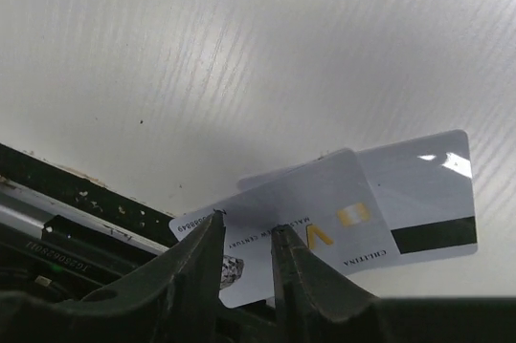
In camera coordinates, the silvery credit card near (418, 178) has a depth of 14 cm.
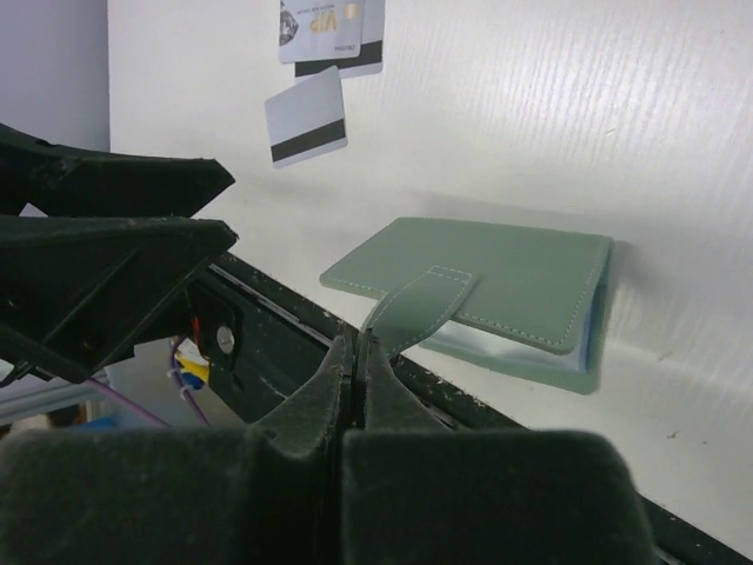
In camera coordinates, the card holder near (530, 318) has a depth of 16 cm.
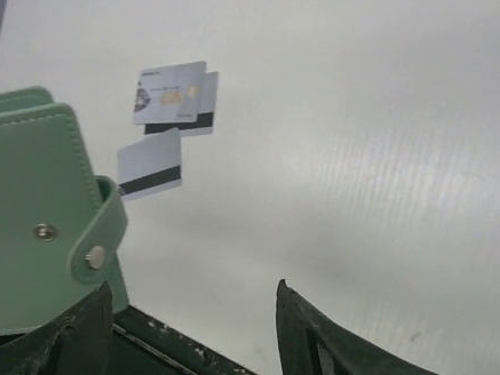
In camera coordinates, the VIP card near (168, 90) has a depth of 41 cm.
